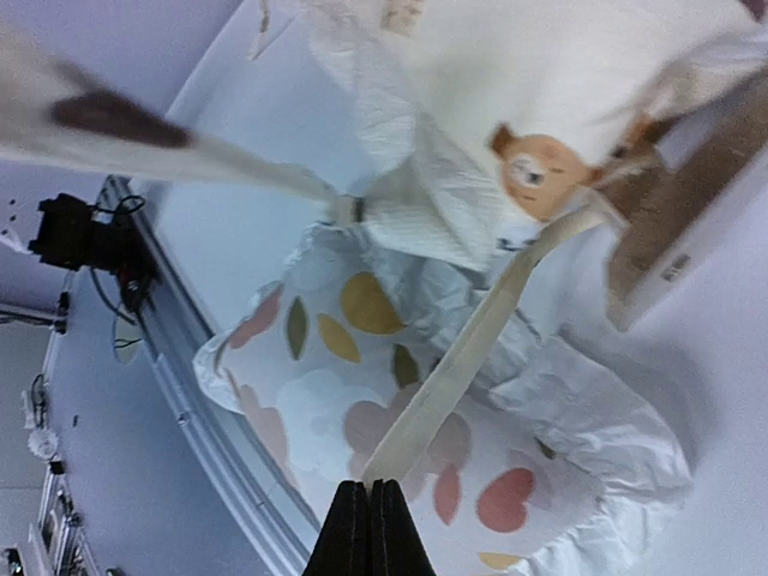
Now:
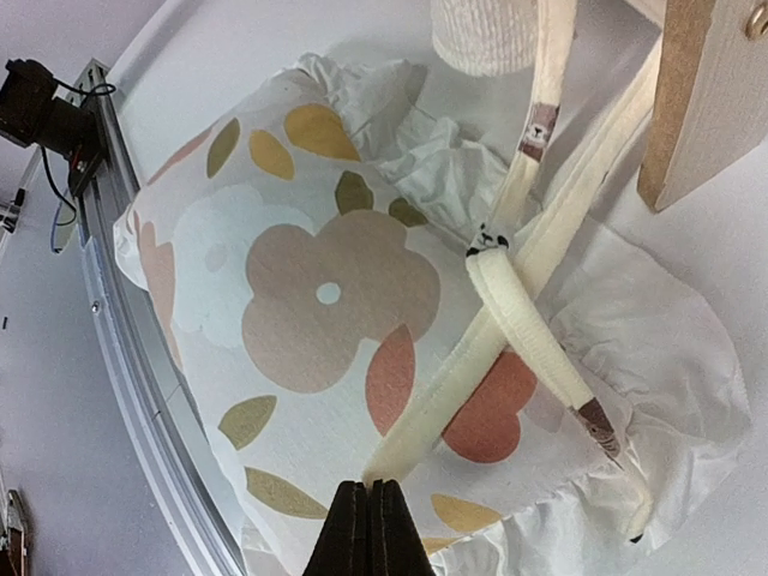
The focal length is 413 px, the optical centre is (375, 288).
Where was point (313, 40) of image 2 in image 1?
[332, 175]
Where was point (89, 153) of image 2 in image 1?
[137, 271]
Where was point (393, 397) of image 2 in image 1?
[450, 504]
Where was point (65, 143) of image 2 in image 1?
[110, 262]
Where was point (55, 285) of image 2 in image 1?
[130, 393]
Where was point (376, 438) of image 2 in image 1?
[444, 528]
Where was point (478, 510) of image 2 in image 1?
[508, 557]
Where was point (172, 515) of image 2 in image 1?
out of view
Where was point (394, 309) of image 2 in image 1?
[444, 453]
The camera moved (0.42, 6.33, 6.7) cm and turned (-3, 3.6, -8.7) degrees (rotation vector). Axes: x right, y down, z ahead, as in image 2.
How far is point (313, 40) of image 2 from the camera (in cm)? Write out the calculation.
Same point in image 1: (332, 175)
Lens distortion: too large to triangulate
Depth ≈ 26.4 cm
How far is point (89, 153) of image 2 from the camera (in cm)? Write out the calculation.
Same point in image 1: (137, 271)
Lens distortion: too large to triangulate
Depth ≈ 37.7 cm
